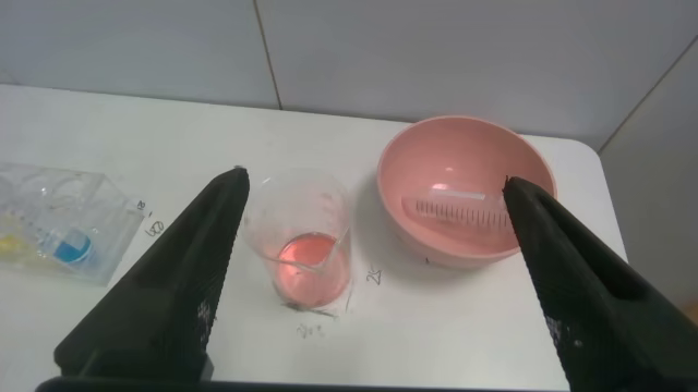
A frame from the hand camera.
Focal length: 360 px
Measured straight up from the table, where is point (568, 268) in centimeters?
around 23.4 centimetres
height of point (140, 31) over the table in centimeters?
around 10.0 centimetres
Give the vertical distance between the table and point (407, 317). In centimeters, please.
around 0.0 centimetres
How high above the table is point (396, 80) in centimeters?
around 6.0 centimetres
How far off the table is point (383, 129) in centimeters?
around 0.0 centimetres
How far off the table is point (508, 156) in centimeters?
around 5.5 centimetres
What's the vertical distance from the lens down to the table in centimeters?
around 31.7 centimetres
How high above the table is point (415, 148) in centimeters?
around 5.4 centimetres
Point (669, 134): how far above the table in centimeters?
around 1.9 centimetres
